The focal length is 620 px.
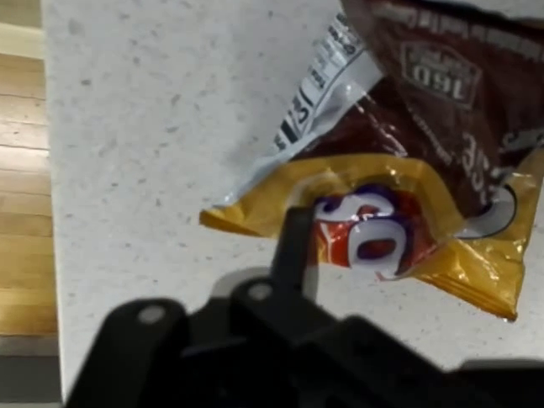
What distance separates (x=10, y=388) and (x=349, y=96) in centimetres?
165.1

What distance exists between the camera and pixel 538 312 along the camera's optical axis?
0.823 feet

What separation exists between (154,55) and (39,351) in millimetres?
1597

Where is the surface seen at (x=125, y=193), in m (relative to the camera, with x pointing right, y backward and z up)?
(-0.045, -0.202, 0.003)

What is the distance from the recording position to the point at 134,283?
9.05 inches

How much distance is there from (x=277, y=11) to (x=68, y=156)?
0.077 meters

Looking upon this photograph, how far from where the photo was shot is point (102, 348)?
10.7cm

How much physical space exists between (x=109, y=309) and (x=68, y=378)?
0.156 feet

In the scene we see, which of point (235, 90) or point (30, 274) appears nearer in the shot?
point (235, 90)

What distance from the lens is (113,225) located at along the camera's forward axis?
211 mm

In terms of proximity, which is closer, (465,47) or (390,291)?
(465,47)

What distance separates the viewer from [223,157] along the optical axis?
0.193 meters

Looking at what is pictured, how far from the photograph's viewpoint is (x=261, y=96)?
0.178m

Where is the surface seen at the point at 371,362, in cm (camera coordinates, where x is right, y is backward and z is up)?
(1.4, -9.0, -2.3)

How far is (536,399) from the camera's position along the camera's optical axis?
87 mm

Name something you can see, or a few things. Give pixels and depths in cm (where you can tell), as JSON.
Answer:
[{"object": "white countertop", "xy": [159, 71], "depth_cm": 17.3}, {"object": "crumpled brown-and-yellow wrapper", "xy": [436, 130]}]

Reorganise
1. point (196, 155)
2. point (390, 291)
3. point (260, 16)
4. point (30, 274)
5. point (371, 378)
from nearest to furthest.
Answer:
point (371, 378), point (260, 16), point (196, 155), point (390, 291), point (30, 274)

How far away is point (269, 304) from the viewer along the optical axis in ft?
0.376
